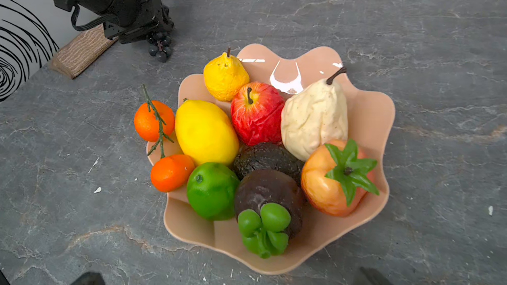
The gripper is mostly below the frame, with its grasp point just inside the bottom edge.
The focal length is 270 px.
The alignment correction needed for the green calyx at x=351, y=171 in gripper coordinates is 9.1 cm to the right and 2.6 cm down.
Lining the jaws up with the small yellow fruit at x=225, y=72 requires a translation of 0.0 cm to the right and 0.1 cm up.
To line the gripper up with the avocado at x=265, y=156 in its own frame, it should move 4.0 cm to the right and 5.6 cm down.
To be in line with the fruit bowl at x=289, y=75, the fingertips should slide 8.3 cm to the right.
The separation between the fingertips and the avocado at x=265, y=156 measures 17.9 cm.
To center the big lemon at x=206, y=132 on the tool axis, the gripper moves 2.0 cm to the left and 4.2 cm down.
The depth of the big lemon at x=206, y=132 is 28.0 cm.
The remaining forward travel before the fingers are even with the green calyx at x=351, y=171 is 9.9 cm.
